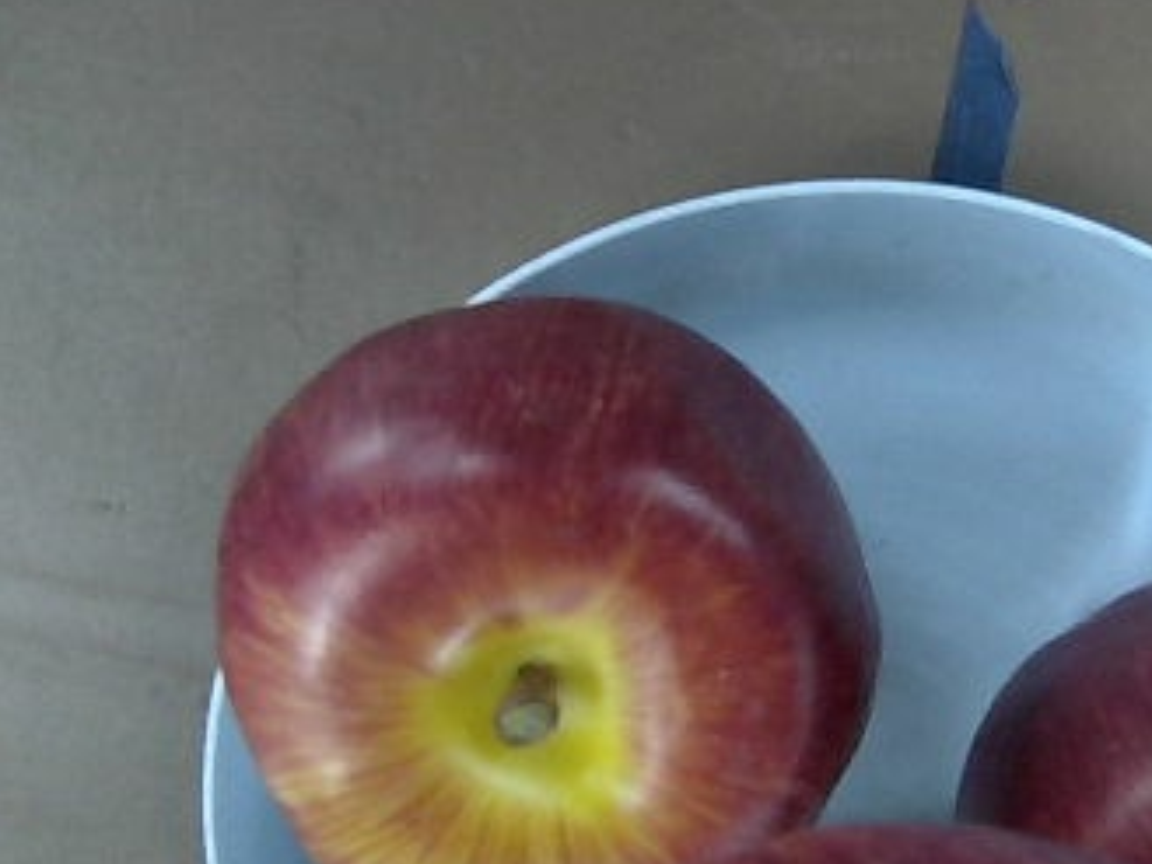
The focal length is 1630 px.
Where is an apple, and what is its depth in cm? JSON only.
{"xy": [547, 620], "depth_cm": 17.0}
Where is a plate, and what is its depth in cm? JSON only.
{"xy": [1055, 421], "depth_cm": 22.7}
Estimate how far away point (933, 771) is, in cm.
24.1
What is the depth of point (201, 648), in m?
0.245
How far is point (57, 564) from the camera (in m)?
0.243
